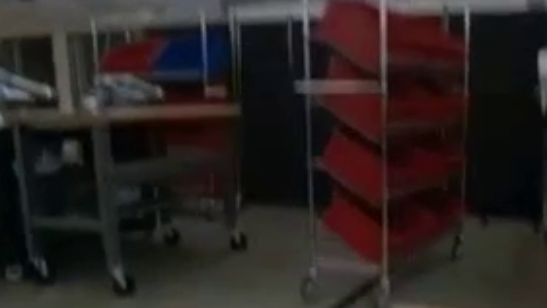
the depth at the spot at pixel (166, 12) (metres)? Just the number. 5.2
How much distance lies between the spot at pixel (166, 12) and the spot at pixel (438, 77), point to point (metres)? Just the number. 2.6
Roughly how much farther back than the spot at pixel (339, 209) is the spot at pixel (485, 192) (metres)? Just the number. 0.7
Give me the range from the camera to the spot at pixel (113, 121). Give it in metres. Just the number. 3.6
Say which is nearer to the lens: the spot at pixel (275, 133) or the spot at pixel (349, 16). spot at pixel (349, 16)
